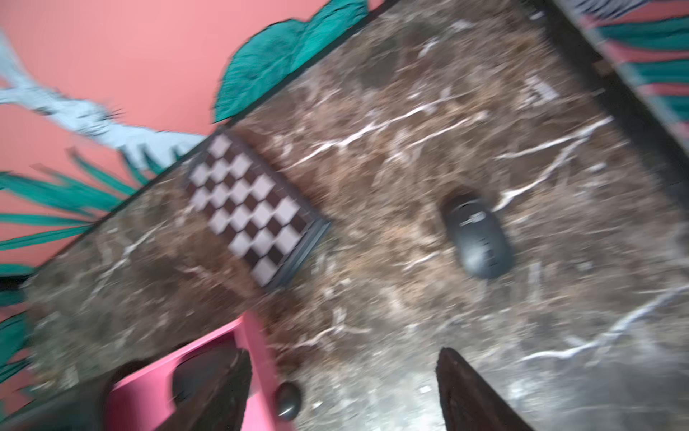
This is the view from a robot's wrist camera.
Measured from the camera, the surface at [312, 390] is 34 cm away.
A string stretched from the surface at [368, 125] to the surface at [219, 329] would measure 31 cm.
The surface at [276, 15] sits 34 cm from the camera.
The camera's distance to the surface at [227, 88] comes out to 40 cm.
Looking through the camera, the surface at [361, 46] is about 39 cm away.
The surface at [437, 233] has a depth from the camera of 32 cm.
